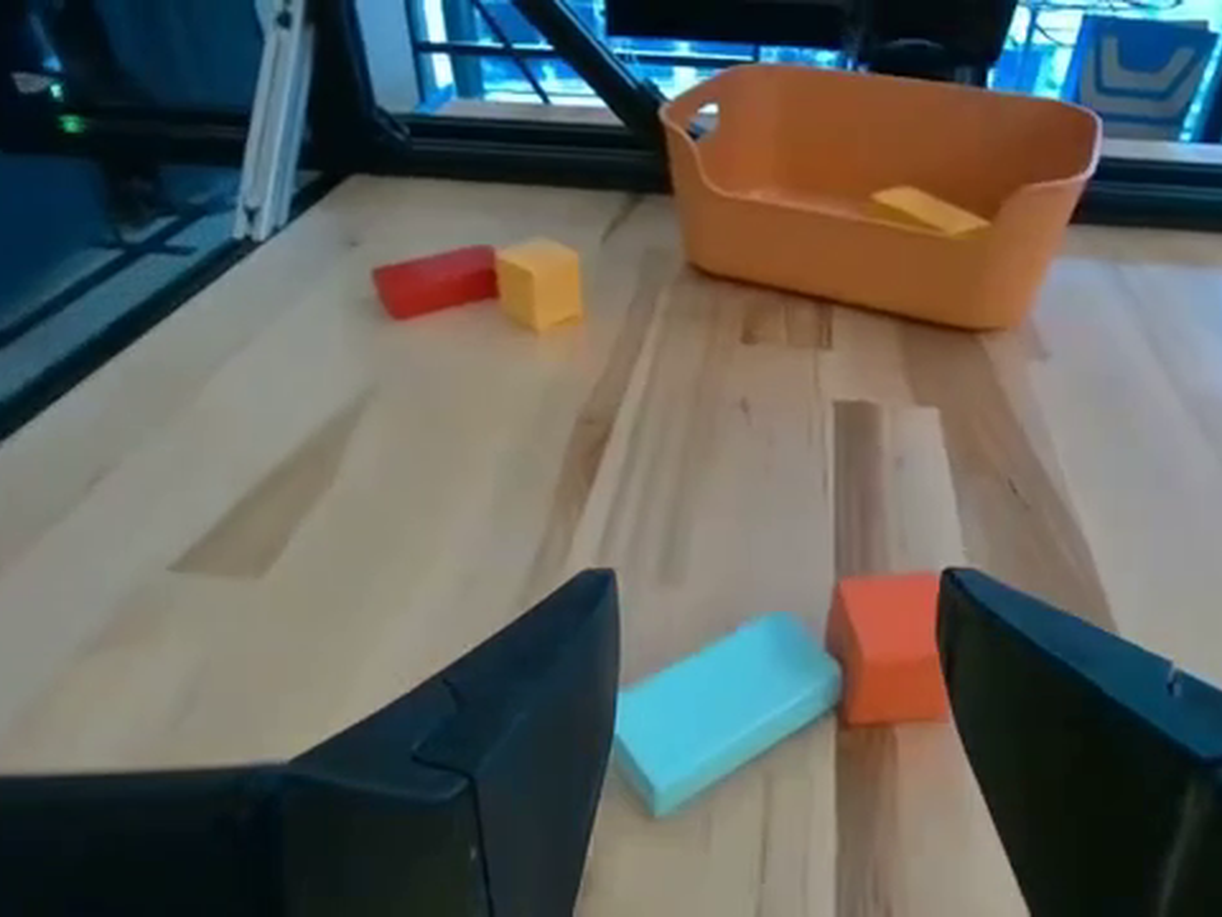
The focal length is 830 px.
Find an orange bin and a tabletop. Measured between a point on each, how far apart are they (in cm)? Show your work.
Orange bin: pixel (882, 156), depth ≈ 48.7 cm
Tabletop: pixel (721, 406), depth ≈ 34.4 cm
Difference across the image ≈ 18.4 cm
Depth difference = 48.7 - 34.4 = 14.3 cm
Straight-line distance = sqrt(difference across the image^2 + depth difference^2) = sqrt(18.4^2 + 14.3^2) = 23.3 cm
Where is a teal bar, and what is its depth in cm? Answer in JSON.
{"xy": [716, 709], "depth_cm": 21.2}
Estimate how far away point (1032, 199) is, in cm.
34.5
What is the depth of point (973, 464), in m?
0.319
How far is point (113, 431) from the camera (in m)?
0.318
